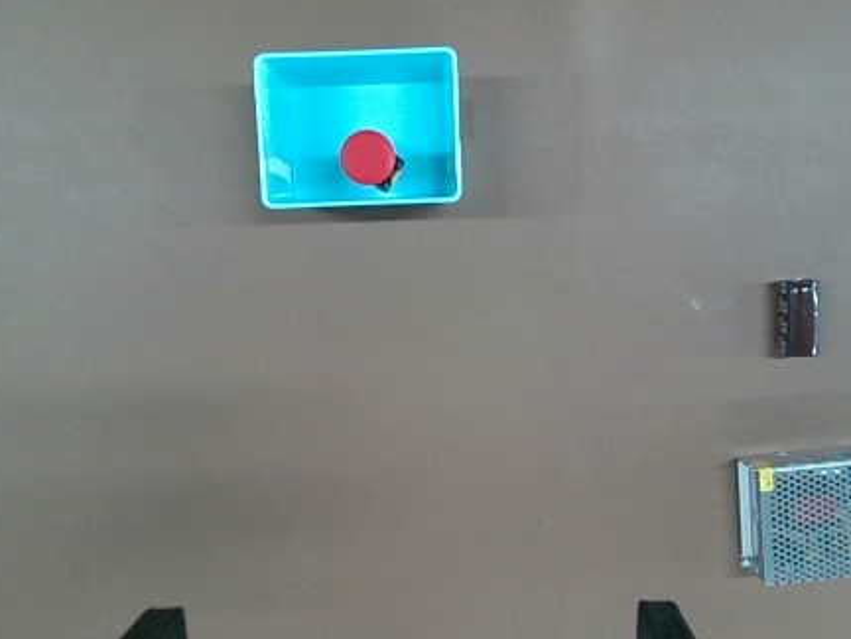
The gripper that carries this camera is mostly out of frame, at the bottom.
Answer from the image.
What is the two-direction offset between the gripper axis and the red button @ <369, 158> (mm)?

58 mm left; 152 mm up

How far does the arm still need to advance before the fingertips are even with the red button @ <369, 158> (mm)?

389 mm

